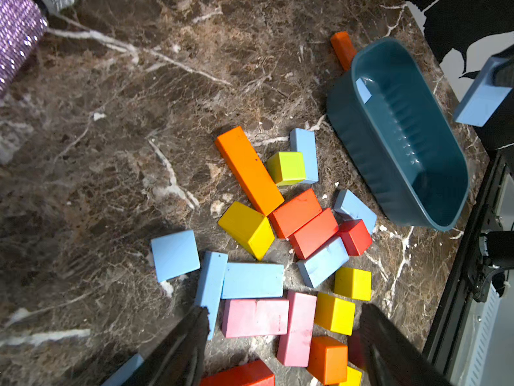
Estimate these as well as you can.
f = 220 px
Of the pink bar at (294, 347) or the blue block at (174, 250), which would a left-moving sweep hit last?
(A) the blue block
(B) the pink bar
(A) the blue block
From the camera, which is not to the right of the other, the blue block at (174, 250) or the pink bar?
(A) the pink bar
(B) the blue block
(B) the blue block
